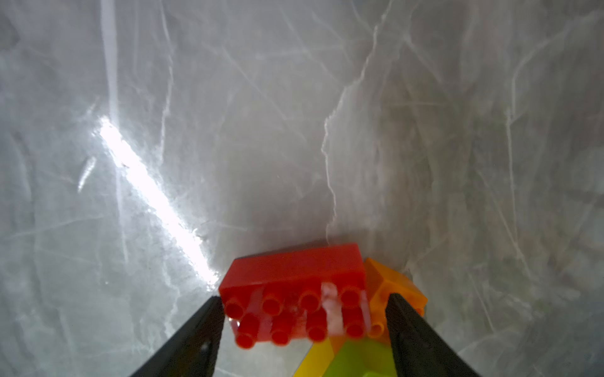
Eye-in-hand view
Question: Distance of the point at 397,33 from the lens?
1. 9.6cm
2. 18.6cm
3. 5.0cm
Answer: 1. 9.6cm

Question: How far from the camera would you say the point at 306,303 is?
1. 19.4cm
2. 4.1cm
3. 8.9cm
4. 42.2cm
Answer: 3. 8.9cm

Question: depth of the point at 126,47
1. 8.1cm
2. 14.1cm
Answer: 1. 8.1cm

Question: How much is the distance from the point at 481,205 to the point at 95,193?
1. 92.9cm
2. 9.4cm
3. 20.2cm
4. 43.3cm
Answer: 3. 20.2cm

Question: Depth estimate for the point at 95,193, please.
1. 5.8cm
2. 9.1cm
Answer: 2. 9.1cm

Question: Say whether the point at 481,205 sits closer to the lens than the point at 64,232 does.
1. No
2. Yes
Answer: 1. No

